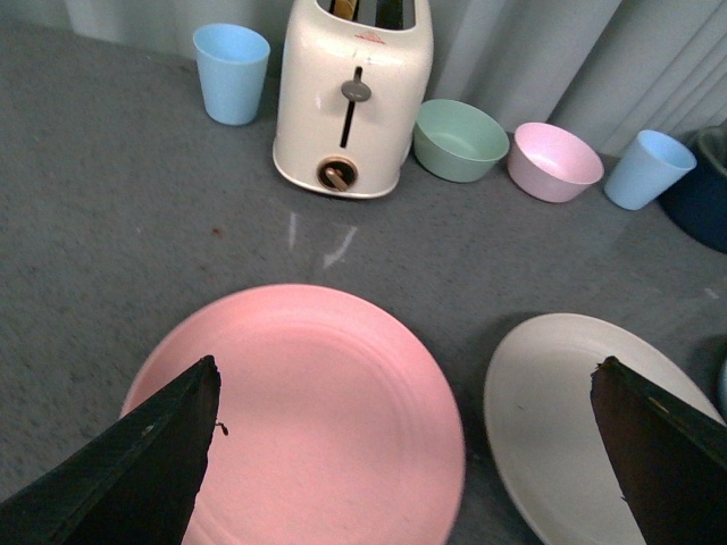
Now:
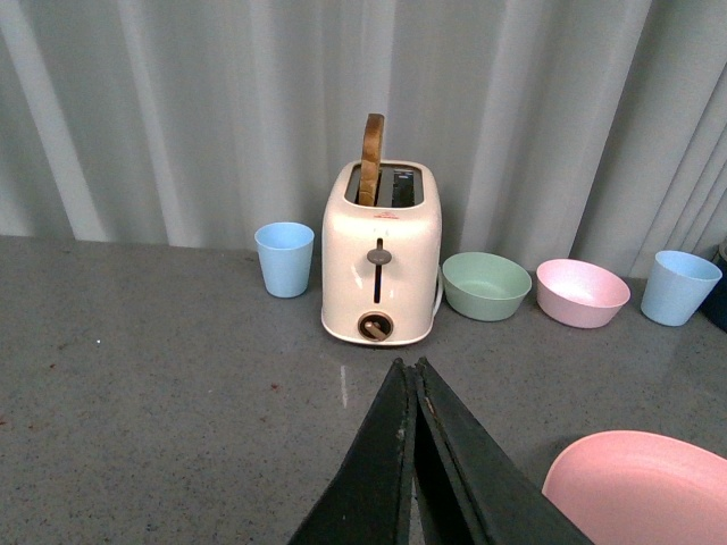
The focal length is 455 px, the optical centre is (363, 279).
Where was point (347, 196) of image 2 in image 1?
[320, 3]
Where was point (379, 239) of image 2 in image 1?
[359, 67]
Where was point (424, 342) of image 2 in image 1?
[387, 197]
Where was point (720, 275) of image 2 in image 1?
[694, 165]
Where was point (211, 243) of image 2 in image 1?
[132, 39]
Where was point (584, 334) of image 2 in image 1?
[547, 208]
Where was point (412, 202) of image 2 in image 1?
[400, 25]
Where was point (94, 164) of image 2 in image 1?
out of view
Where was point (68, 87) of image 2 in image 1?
out of view
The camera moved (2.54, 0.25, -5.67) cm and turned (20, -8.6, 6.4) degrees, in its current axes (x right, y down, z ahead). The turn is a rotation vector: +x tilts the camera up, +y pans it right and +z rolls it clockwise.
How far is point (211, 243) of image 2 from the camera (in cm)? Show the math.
In image 1: (132, 39)
Lens distortion: small
Corrected for the turn = (132, 39) rotated by (-20, 8.6, -6.4) degrees = (217, 243)
Parallax in x = 217 - 211 = 6 px, too small to triangulate
Depth ≈ 74.2 cm
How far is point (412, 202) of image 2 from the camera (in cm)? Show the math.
In image 1: (400, 25)
Lens distortion: small
Corrected for the turn = (400, 25) rotated by (-20, 8.6, -6.4) degrees = (444, 197)
Parallax in x = 444 - 412 = 32 px
Pixels from centre = 444 - 363 = 81 px
Depth = (focal length * move right - pixels from centre * move ahead) / parallax = (455 * 2.54 - 81 * (-5.67)) / 32 = (1155.7 - (-459.27)) / 32 = 1614.97 / 32 = 50.5 cm
